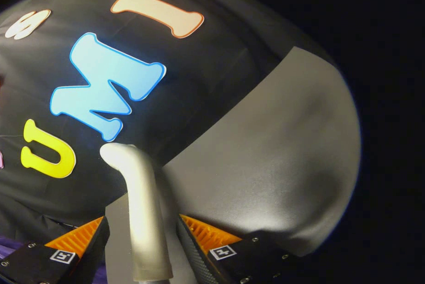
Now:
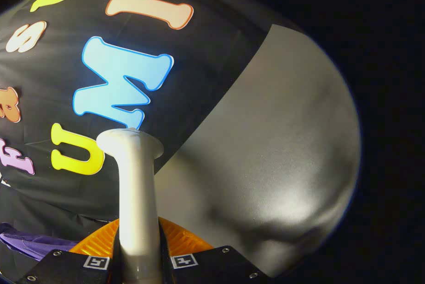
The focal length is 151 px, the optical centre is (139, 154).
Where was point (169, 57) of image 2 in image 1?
[162, 66]
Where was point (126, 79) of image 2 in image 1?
[110, 83]
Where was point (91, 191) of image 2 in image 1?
[59, 195]
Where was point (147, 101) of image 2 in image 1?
[128, 111]
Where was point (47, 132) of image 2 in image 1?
[20, 127]
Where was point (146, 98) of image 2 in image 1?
[127, 108]
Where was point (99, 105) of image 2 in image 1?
[77, 107]
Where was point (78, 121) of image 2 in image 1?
[54, 121]
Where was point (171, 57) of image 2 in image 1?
[164, 67]
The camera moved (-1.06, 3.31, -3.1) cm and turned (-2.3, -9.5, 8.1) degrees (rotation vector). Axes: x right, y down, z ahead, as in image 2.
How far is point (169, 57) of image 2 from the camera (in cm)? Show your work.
In image 1: (162, 66)
Lens distortion: too large to triangulate
Estimated depth ≈ 37.1 cm
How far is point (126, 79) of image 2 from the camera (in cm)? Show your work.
In image 1: (110, 83)
Lens distortion: too large to triangulate
Estimated depth ≈ 43.8 cm
